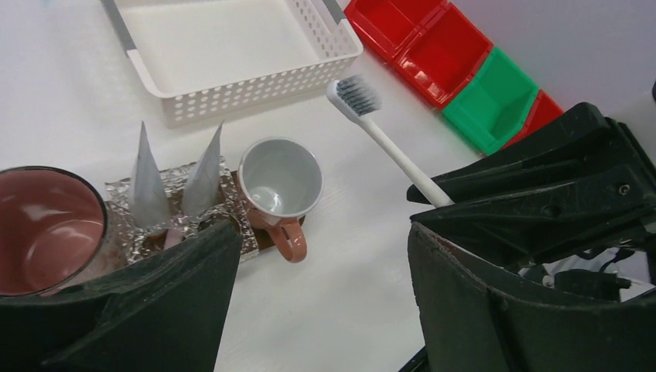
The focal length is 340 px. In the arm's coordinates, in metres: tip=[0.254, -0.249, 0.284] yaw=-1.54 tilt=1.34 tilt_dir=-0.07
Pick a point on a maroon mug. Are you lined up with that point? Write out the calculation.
Maroon mug: at (46, 232)
Spot straight below the gripper: (237, 296)
Offset right in the image: about -0.181 m
Offset up in the image: about 0.040 m
Image right, in the arm's axes = (cos(yaw), sin(yaw)) = (cos(-1.54), sin(-1.54)) = (0.031, -1.000)
Image up, in the arm's axes = (-sin(yaw), cos(yaw)) = (1.000, 0.031)
Move = offset right * image right + offset up * image up = -0.181 * (0.031, -1.000) + 0.040 * (1.000, 0.031) = (0.034, 0.182) m
New position = tip + move = (0.254, -0.249) + (0.034, 0.182) = (0.288, -0.067) m
Distance to move = sqrt(0.034^2 + 0.182^2) = 0.185 m
Lined up (within 0.02 m)? 0.185 >= 0.02, so no
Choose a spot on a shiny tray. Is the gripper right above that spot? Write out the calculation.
Shiny tray: at (118, 194)
Spot straight below the gripper: (237, 296)
Offset right in the image: about -0.119 m
Offset up in the image: about 0.062 m
Image right, in the arm's axes = (cos(yaw), sin(yaw)) = (cos(-1.54), sin(-1.54)) = (0.031, -1.000)
Image up, in the arm's axes = (-sin(yaw), cos(yaw)) = (1.000, 0.031)
Move = offset right * image right + offset up * image up = -0.119 * (0.031, -1.000) + 0.062 * (1.000, 0.031) = (0.058, 0.121) m
New position = tip + move = (0.254, -0.249) + (0.058, 0.121) = (0.312, -0.128) m
Distance to move = sqrt(0.058^2 + 0.121^2) = 0.134 m
Lined up (within 0.02 m)? 0.134 >= 0.02, so no
